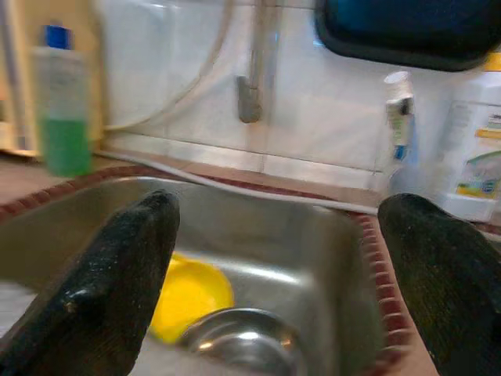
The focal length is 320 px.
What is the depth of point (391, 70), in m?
0.484
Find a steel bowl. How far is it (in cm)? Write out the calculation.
Position in the image: (242, 338)
Edges: (197, 321), (303, 356)
Span in the image = √((303 − 197)² + (356 − 321)²) = 112 px
Physical span ≈ 13.7 cm
Distance from the camera = focal length × physical span ÷ span in the image = 320 × 13.7 ÷ 112 = 39.1 cm
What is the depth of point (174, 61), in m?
0.548
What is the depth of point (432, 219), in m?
0.079
